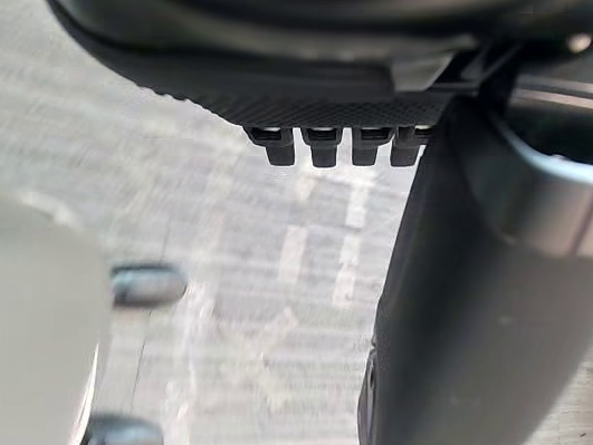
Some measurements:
* **which nearer the point at [102, 153] vs the point at [364, 211]:** The point at [102, 153]
* **the point at [206, 299] depth value:** 0.585 metres
* **the point at [232, 173] depth:** 0.612 metres
